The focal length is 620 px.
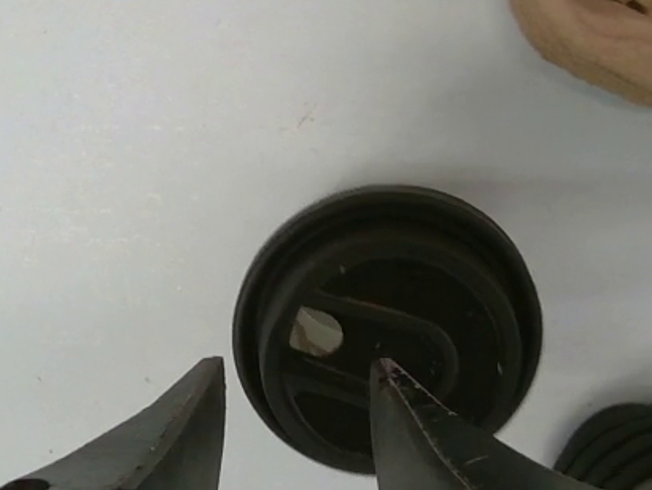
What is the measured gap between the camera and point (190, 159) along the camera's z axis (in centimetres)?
26.3

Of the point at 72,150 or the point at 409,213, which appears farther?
the point at 72,150

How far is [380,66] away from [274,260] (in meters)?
0.121

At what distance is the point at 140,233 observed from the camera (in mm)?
269

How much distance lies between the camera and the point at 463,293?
16.4 cm

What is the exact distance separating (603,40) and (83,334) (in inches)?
9.29

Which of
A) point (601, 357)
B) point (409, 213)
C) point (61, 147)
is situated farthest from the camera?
point (601, 357)

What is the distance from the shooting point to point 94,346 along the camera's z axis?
280 millimetres

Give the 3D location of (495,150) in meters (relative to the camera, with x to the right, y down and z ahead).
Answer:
(0.071, -0.039, 0.267)

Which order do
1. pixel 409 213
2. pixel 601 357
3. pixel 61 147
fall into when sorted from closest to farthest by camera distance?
pixel 409 213 → pixel 61 147 → pixel 601 357

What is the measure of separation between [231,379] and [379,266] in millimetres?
148

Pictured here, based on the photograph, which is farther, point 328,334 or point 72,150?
point 72,150

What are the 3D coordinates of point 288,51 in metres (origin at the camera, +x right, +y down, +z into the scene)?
(-0.015, -0.077, 0.256)

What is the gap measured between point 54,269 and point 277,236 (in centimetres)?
14.6

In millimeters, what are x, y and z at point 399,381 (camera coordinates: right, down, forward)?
(15, 27, 123)

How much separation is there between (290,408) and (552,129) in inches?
6.61

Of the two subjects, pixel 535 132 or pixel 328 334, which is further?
pixel 535 132

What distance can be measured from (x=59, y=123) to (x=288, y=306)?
15.3 centimetres

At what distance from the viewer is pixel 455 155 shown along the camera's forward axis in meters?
0.267

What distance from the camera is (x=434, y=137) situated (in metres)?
0.265

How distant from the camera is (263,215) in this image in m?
0.270

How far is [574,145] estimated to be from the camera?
26.8 cm

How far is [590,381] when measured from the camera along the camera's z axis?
0.959 feet
